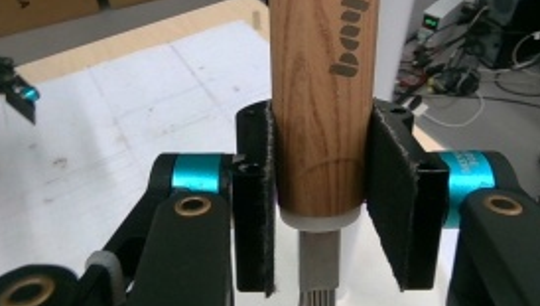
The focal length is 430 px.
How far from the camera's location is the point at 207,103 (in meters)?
0.578

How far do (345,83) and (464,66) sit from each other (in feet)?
5.640

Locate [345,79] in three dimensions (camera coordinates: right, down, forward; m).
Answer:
(0.015, -0.014, 0.081)

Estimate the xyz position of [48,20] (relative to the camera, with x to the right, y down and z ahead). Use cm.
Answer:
(-102.5, -61.2, 194.4)

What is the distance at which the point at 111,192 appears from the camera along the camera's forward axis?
1.589ft

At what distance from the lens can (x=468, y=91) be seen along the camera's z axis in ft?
5.176

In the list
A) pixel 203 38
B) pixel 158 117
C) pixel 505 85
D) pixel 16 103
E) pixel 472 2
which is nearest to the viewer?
pixel 16 103

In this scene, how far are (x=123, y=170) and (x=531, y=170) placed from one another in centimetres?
129.4

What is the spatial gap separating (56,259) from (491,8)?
163.0cm

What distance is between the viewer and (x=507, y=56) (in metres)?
1.591

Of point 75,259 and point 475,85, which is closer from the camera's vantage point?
point 75,259

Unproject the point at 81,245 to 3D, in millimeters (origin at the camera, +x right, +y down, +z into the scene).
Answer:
(-189, 92, 440)

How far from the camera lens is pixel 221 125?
55.0 cm

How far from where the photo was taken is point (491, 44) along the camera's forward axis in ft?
5.195

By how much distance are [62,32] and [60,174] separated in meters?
1.694

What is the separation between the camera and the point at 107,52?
701mm

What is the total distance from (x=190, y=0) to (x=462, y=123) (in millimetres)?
1401

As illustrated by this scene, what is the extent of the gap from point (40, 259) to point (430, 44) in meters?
1.677

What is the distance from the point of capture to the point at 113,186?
1.607 ft

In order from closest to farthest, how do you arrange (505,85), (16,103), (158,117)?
1. (16,103)
2. (158,117)
3. (505,85)

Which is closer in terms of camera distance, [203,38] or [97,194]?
[97,194]

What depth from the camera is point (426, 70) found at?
1.665 m

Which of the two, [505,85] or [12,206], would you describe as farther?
[505,85]
